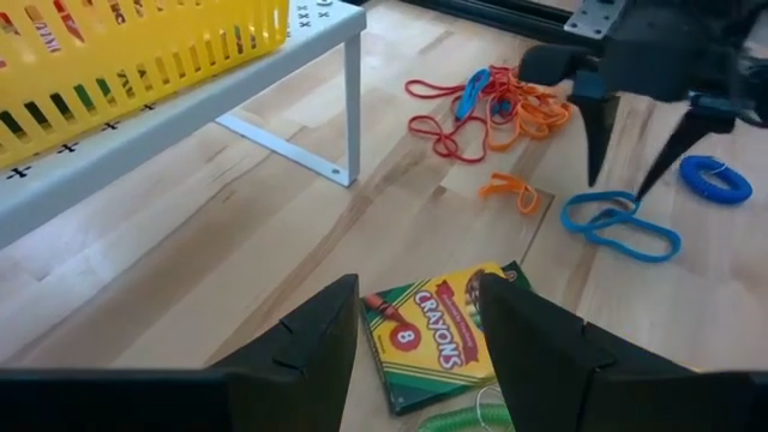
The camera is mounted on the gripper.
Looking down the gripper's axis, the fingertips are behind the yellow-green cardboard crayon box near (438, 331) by 3.7 in.
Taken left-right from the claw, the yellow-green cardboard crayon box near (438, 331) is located 0.8 in right.
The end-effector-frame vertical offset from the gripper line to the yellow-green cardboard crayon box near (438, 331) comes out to 3.3 in down.
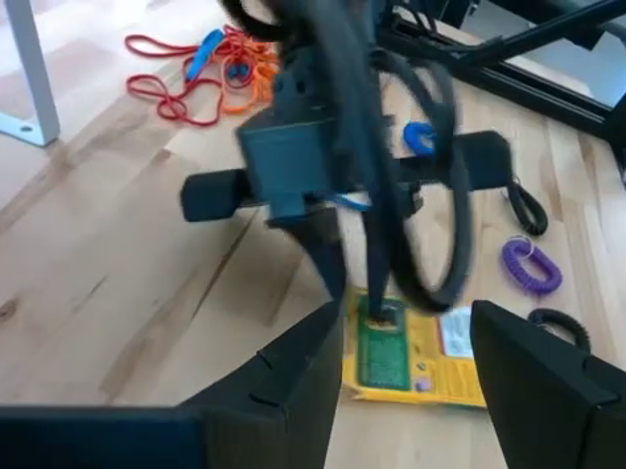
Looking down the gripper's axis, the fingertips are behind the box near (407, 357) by 4.6 in.
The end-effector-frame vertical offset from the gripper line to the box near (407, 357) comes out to 3.7 in down.
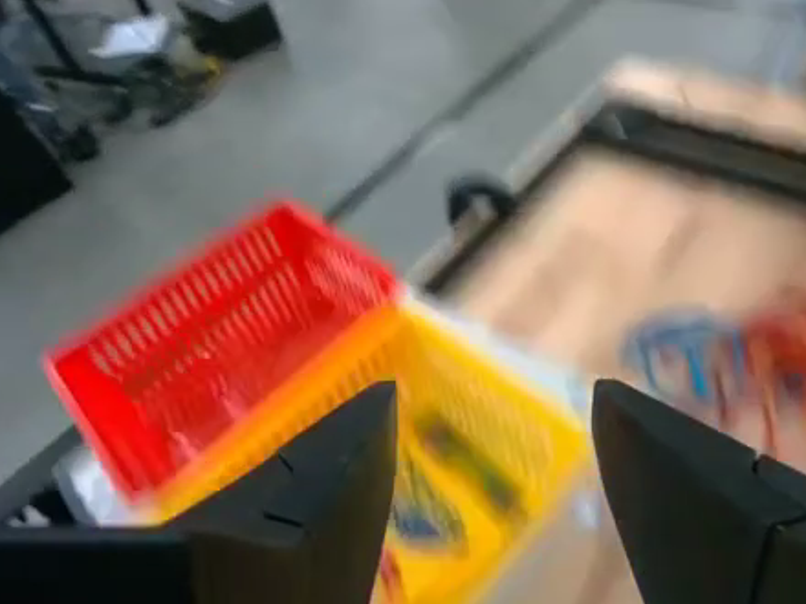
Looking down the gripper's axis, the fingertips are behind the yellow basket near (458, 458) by 5.2 in.
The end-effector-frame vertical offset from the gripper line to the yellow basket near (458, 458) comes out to 4.2 in down.
